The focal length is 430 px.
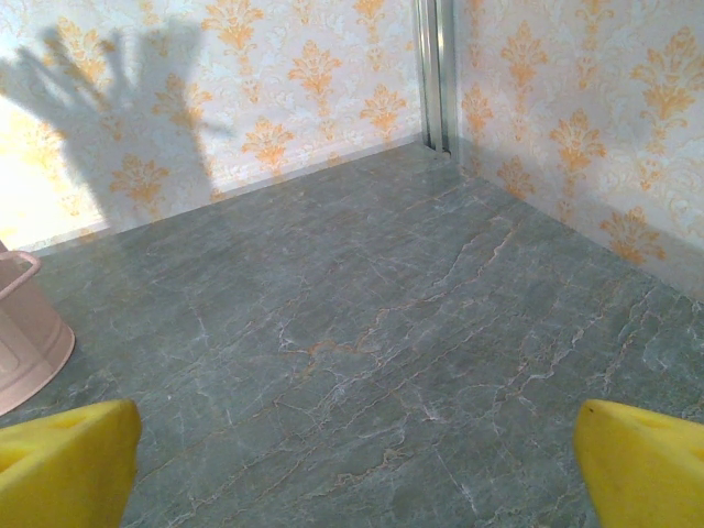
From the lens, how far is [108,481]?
83 millimetres

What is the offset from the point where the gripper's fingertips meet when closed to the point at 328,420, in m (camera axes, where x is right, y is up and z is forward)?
(-0.015, -0.046, 0.123)

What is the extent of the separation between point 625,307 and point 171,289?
31.4 cm

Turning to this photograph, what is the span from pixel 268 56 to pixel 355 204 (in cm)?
18.5

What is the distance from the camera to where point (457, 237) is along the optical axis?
33.4cm

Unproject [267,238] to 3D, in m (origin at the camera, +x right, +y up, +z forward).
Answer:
(-0.078, 0.020, 0.379)

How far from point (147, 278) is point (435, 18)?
0.388 meters

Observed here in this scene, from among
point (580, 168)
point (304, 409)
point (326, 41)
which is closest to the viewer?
point (304, 409)

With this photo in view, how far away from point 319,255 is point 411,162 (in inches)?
7.16

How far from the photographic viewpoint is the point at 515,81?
404mm

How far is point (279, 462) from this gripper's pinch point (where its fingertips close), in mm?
130

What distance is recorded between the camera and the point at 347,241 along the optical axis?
0.353 meters

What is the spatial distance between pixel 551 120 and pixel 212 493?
0.381m

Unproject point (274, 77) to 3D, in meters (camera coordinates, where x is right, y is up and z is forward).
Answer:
(-0.087, 0.193, 0.452)

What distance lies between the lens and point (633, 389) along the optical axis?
0.669 ft

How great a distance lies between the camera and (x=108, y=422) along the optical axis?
3.26 inches

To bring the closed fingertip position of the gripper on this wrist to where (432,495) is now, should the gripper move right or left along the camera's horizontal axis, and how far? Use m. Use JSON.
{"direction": "right", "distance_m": 0.032}

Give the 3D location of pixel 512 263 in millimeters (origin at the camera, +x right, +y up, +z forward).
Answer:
(107, -2, 296)

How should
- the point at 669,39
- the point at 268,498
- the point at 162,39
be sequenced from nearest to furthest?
the point at 268,498 < the point at 669,39 < the point at 162,39

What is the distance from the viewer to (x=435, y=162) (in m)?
0.454

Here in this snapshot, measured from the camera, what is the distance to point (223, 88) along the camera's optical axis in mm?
440

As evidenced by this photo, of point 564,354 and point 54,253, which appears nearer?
point 564,354

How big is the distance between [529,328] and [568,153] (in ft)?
0.677

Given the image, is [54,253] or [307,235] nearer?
[307,235]

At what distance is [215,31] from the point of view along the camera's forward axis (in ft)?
1.358

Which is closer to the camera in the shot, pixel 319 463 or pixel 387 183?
pixel 319 463

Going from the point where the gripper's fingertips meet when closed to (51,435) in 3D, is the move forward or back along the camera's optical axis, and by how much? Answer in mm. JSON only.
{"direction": "back", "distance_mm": 19}
